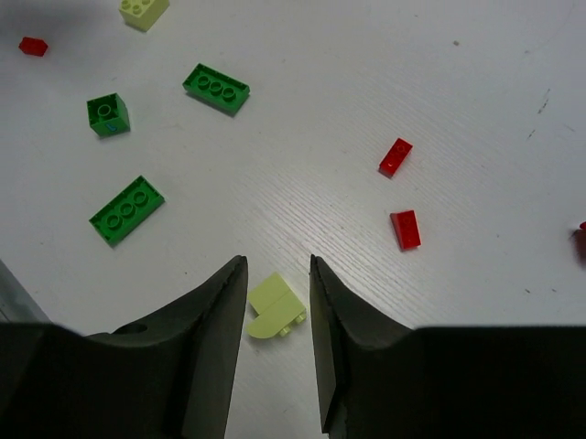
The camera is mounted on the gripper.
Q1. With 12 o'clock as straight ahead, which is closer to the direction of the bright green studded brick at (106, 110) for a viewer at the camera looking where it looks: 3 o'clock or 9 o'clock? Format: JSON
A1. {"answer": "9 o'clock"}

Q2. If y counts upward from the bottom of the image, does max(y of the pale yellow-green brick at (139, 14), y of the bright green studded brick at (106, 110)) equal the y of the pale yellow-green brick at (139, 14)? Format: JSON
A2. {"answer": "yes"}

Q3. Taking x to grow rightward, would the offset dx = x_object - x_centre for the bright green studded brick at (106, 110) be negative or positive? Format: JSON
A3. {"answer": "negative"}

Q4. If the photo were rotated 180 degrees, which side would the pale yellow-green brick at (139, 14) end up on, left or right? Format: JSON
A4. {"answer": "right"}

